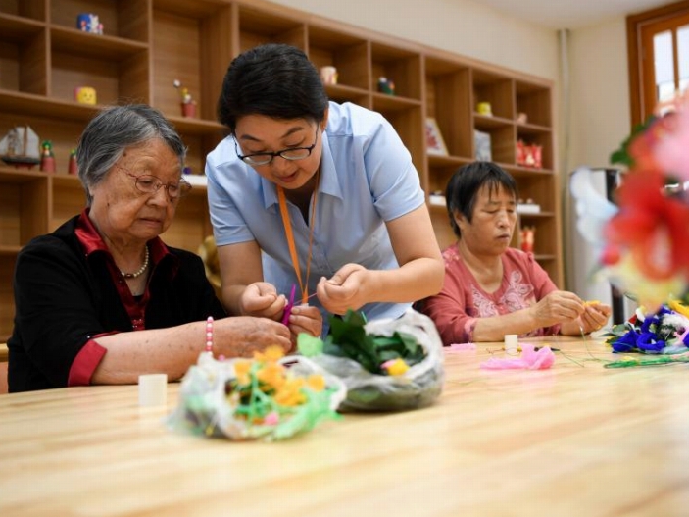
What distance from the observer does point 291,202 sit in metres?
1.95

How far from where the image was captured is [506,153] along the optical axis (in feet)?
20.0

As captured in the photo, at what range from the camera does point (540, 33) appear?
265 inches

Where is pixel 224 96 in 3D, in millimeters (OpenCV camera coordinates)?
(-270, -366, 1629)

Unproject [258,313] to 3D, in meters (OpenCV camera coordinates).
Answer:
(-0.19, 0.12, 1.59)

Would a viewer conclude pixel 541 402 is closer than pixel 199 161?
Yes

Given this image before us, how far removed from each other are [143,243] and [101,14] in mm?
2922

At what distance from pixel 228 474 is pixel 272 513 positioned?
124 millimetres

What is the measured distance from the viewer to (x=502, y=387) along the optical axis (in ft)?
3.54

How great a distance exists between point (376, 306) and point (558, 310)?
0.52 meters

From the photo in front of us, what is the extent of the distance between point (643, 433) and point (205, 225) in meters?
3.90

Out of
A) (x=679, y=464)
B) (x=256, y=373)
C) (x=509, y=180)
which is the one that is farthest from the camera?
(x=509, y=180)

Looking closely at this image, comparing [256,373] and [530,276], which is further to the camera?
[530,276]

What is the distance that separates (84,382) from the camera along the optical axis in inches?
52.2

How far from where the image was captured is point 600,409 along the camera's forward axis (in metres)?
0.86

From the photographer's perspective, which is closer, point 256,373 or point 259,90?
point 256,373

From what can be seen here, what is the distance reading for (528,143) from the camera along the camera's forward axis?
6.51 m

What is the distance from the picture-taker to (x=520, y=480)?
0.57 meters

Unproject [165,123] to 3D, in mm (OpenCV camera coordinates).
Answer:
(-432, -326, 1739)

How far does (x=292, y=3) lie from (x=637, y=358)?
163 inches

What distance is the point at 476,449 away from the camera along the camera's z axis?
68cm

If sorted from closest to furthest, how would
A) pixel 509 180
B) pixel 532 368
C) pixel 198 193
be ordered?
pixel 532 368 < pixel 509 180 < pixel 198 193

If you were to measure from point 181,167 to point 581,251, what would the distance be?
4918 millimetres
